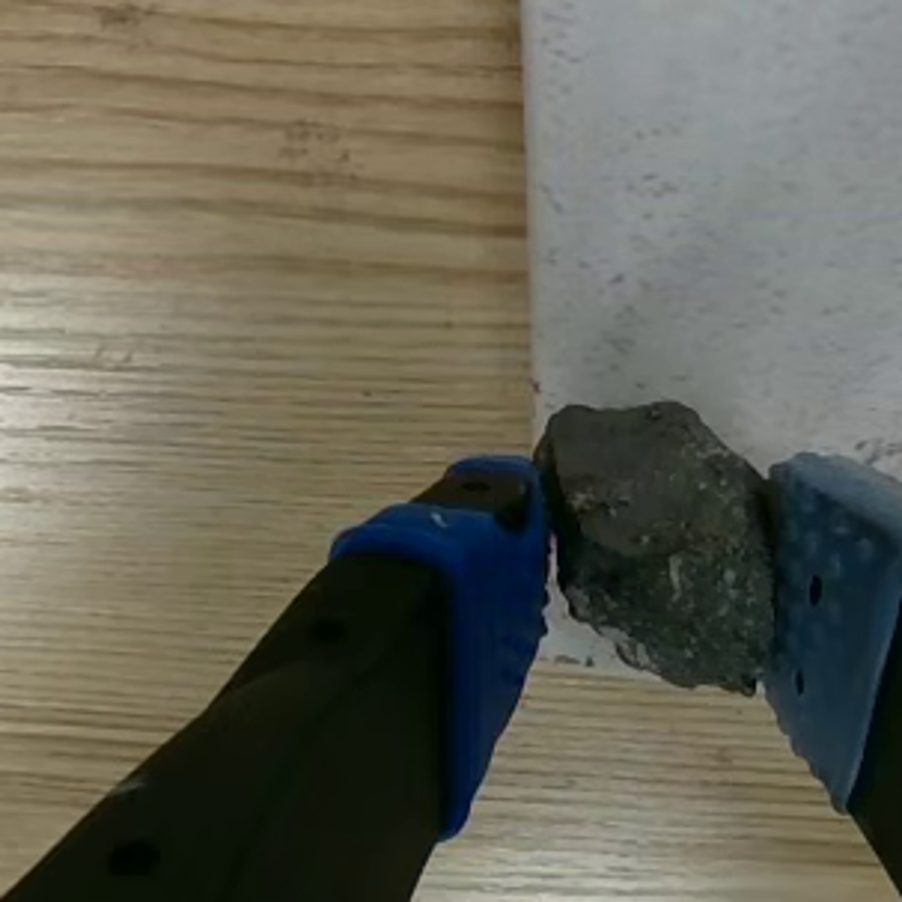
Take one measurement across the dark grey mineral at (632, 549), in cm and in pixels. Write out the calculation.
Physical size: about 2.2 cm
Endpoints: (558, 552), (769, 545)
Size in pixels = sqrt((769 - 558)^2 + (552 - 545)^2) = 211 px
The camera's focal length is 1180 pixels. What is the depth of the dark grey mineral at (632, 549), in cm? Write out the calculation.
Depth = focal length * physical size / size in pixels = 1180 * 2.2 / 211 = 12.3 cm
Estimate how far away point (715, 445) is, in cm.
11.7
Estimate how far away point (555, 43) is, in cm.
9.9
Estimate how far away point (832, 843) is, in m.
0.160
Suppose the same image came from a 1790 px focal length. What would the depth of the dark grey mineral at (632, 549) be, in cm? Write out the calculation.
Depth = focal length * physical size / size in pixels = 1790 * 2.2 / 211 = 18.7 cm
